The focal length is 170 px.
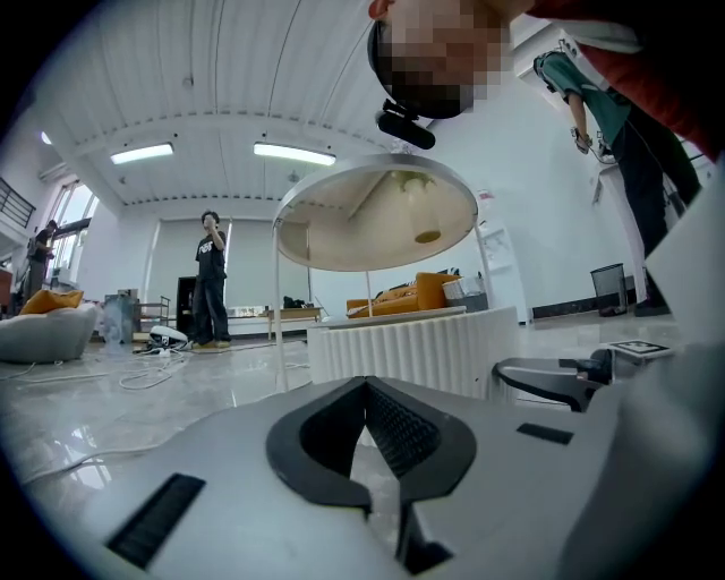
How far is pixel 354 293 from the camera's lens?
12.468ft

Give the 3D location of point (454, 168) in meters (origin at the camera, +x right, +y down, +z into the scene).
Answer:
(1.100, -1.495, 1.657)

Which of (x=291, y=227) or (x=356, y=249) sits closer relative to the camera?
(x=291, y=227)

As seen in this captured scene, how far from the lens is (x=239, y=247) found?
3.014 metres

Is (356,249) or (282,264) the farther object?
(282,264)

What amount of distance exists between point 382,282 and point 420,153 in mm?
2199

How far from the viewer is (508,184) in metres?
1.180

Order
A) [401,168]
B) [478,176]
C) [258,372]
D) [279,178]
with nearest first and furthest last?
[401,168], [258,372], [478,176], [279,178]

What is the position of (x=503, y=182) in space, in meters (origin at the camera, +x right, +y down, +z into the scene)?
(1.354, -1.058, 1.216)

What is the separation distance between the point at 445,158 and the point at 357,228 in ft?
7.497

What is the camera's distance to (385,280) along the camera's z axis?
9.806 feet

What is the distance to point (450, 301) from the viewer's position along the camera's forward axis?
133.2 cm

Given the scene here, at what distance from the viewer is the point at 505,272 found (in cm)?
108.1

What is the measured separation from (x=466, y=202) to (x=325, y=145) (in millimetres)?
2877

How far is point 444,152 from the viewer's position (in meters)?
1.729

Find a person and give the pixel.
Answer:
(212, 278)

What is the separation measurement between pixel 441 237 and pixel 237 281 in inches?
143.78

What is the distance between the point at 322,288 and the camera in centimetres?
353.9
